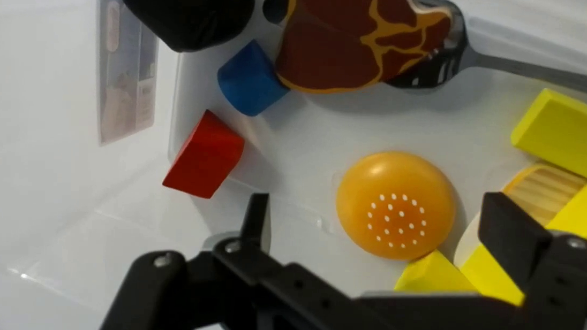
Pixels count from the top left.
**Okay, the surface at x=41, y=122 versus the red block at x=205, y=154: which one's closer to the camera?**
The red block at x=205, y=154

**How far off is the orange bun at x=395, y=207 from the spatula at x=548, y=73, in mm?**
103 mm

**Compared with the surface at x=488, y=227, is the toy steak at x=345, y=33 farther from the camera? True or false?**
True

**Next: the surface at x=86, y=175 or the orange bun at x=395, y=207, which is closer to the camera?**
The orange bun at x=395, y=207

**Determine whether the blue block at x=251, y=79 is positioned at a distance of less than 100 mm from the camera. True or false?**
False

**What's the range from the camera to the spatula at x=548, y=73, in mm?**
192 mm

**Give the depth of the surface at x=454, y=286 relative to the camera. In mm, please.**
232 mm

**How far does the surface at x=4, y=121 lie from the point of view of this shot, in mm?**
327 mm

